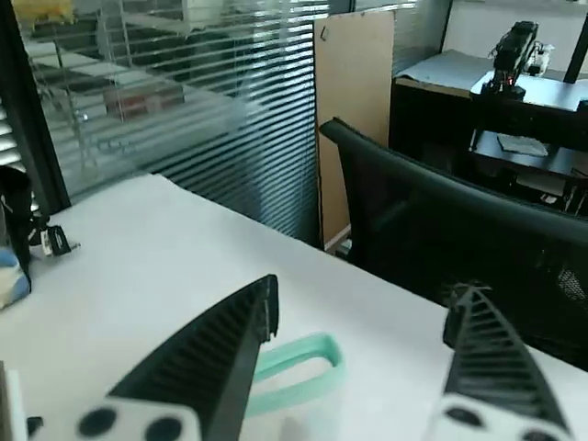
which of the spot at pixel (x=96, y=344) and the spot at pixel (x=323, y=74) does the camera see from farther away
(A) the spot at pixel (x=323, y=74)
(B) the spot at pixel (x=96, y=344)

(A)

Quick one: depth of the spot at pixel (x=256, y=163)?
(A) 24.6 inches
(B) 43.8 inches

(B)

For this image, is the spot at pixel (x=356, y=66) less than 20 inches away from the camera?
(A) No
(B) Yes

(A)

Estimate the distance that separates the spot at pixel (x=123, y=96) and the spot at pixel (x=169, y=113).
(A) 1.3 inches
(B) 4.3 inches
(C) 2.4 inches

(B)

